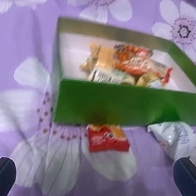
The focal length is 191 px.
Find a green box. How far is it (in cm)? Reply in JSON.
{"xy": [128, 109], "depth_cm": 23.8}
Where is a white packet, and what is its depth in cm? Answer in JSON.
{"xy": [179, 136], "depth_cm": 23.0}
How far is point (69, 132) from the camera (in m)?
0.248
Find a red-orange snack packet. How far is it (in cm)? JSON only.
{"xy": [108, 138], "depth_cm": 23.4}
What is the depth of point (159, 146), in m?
0.267
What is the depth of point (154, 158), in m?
0.251
